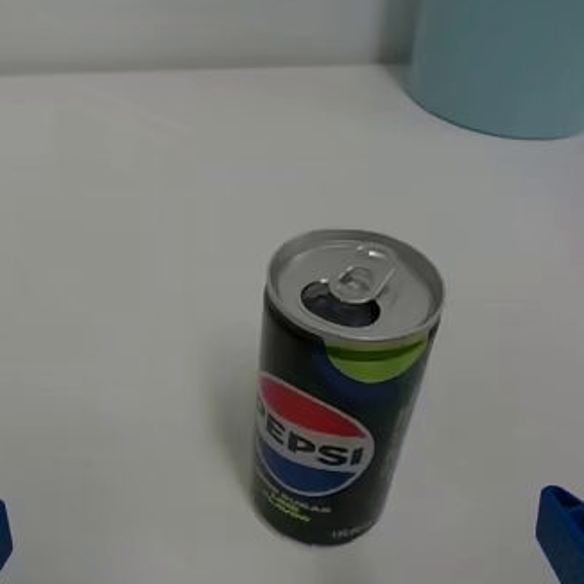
Determine the physical width of the aluminum can near (343, 393). Tell me briefly.

The physical width of the aluminum can near (343, 393) comes out to 48 millimeters.

what length is the aluminum can near (343, 393)
Tell me briefly.

The maximum extent of the aluminum can near (343, 393) is roughly 110 millimeters.

